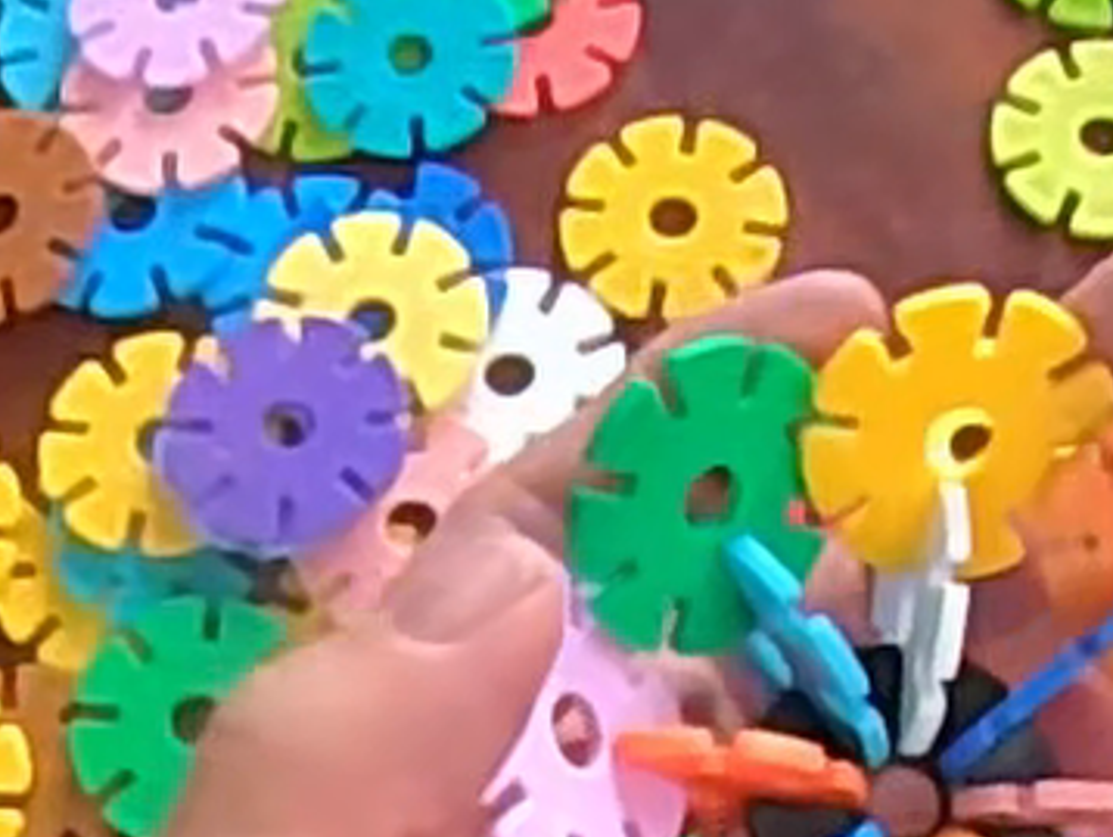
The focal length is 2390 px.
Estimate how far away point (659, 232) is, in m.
0.339
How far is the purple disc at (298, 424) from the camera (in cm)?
32.3
